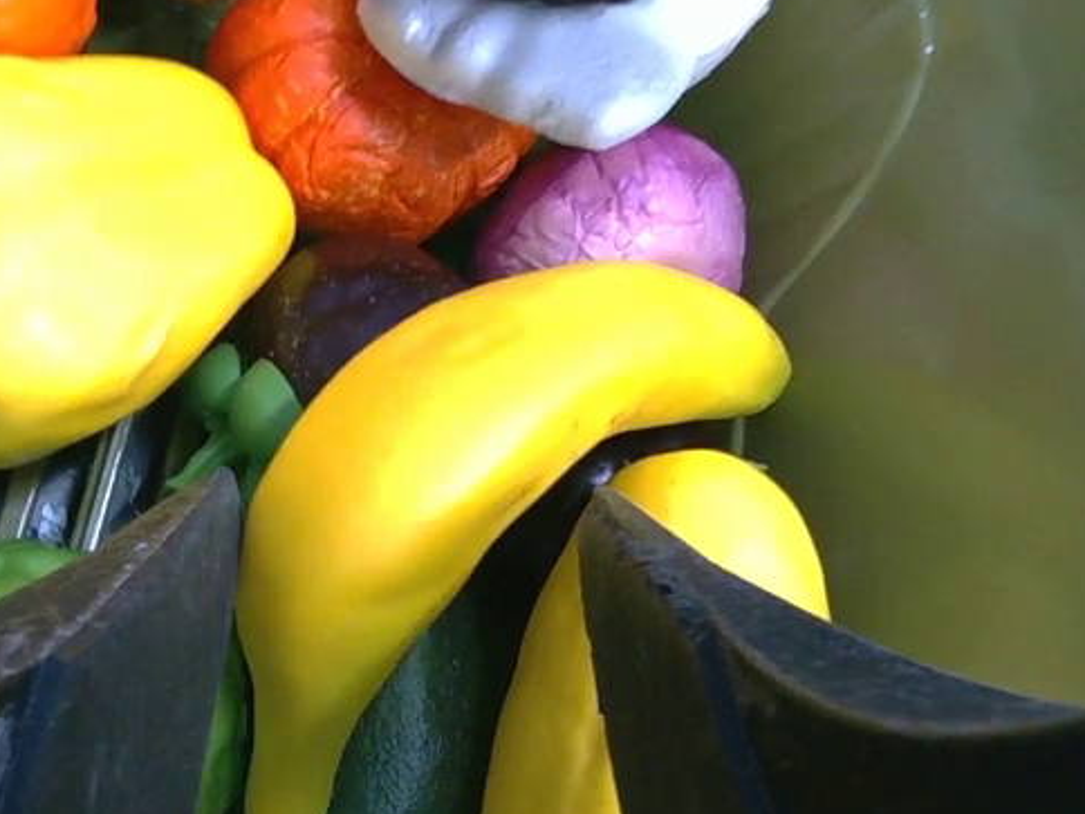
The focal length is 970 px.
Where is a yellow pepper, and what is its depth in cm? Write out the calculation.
Position in the image: (34, 229)
Edges: (29, 59), (29, 460)
Size in the image = 460 - 59 = 401 px
Physical size: about 7.2 cm
Distance from the camera = focal length * physical size / size in the image = 970 * 7.2 / 401 = 17.4 cm
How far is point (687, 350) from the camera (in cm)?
17.4
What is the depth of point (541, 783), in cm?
16.1
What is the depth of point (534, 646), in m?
0.175
